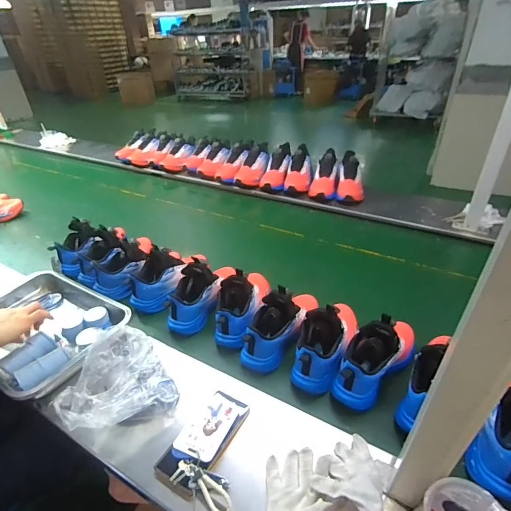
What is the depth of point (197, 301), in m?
0.747
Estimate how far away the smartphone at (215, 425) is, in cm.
56.3
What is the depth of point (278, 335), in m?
0.674
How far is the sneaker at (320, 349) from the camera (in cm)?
68.9
